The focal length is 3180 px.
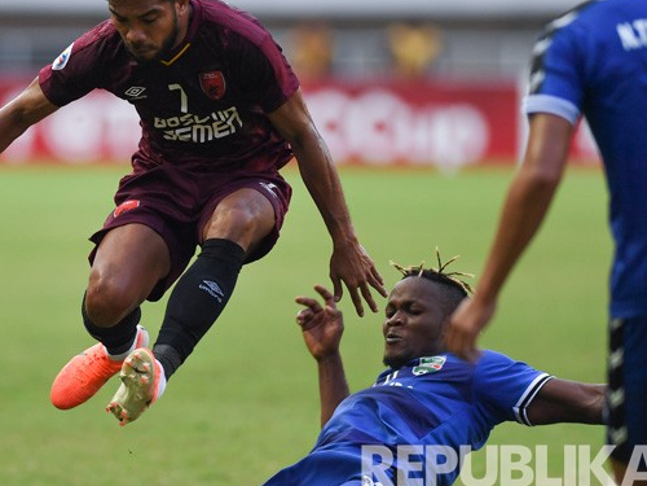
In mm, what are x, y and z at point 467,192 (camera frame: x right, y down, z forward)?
(2506, -876, 55326)

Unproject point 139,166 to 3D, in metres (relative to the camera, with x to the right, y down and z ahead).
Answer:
(-0.86, -0.36, 14.84)

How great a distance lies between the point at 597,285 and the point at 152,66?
76.4 ft

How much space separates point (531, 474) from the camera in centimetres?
1843

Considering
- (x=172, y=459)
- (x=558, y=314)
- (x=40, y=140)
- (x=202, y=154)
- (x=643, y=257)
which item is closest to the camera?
(x=643, y=257)

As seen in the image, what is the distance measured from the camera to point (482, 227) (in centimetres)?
4443

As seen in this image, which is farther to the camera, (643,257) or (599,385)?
(599,385)

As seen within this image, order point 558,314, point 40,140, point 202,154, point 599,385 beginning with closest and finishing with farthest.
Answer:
point 599,385, point 202,154, point 558,314, point 40,140

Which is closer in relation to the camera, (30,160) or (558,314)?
(558,314)

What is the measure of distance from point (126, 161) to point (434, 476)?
5254cm

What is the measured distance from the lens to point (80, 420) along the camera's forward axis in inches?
874

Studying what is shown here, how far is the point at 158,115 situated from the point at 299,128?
685 mm

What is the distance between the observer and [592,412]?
11922 mm

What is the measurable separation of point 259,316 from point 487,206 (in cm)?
1769

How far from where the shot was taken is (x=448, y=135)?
217 feet

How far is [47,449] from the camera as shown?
64.7 feet

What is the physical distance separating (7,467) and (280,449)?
6.23 ft

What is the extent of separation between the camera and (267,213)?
14.1 meters

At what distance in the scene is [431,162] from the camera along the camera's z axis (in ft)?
216

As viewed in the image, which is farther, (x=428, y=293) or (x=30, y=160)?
(x=30, y=160)

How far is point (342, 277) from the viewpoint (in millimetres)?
14097

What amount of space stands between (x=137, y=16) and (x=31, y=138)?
53454 mm

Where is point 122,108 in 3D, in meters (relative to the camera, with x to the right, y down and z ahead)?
(-3.99, -2.67, 62.97)
